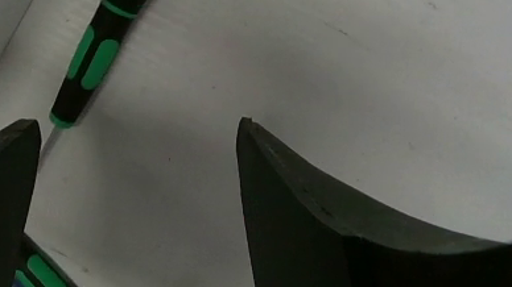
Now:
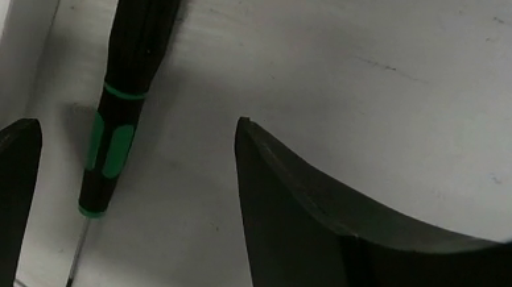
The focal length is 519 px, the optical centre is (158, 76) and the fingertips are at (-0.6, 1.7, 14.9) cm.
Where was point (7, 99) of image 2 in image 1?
out of view
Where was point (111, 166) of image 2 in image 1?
[90, 78]
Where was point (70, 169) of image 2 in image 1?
[50, 72]
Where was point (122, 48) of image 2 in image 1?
out of view
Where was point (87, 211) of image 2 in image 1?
[58, 119]
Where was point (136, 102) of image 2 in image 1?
[126, 19]
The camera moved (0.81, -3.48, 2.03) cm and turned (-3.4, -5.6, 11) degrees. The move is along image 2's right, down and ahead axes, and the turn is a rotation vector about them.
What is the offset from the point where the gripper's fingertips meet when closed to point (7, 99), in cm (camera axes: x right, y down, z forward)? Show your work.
Same point in image 1: out of view, so can't triangulate
Depth by eye: about 14.7 cm
Right of the camera = (x - centre x) * depth / focal length = (7 - 158) * 14.7 / 519 = -4.3 cm
Down from the camera = (y - centre y) * depth / focal length = (99 - 76) * 14.7 / 519 = 0.7 cm
Offset = (right, down, depth) - fingertips = (-4.3, 0.7, 14.7) - (-0.6, 1.7, 14.9) = (-3.7, -1.0, -0.2) cm
Would the fingertips close on that exact spot? maybe
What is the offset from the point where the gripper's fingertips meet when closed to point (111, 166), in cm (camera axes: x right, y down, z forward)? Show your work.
Same point in image 1: (90, 78)
Lens distortion: small
With the camera's turn undone = (90, 78) rotated by (3.4, 5.6, -11) degrees = (139, 55)
Disparity in y = 55 - 166 = -111 px
Pixels from centre = 55 - 76 = -21 px
Depth = (focal length * move down - pixels from centre * move ahead) / disparity = (519 * (-3.48) - (-21) * 2.03) / (-111) = (-1806.12 - (-42.63)) / (-111) = -1763.49 / (-111) = 15.9 cm
Right of the camera = (x - centre x) * depth / focal length = (111 - 158) * 15.9 / 519 = -1.4 cm
Down from the camera = (y - centre y) * depth / focal length = (166 - 76) * 15.9 / 519 = 2.8 cm
Offset = (right, down, depth) - fingertips = (-1.4, 2.8, 15.9) - (-0.6, 1.7, 14.9) = (-0.8, 1.1, 1.0) cm
Would the fingertips close on that exact spot? maybe
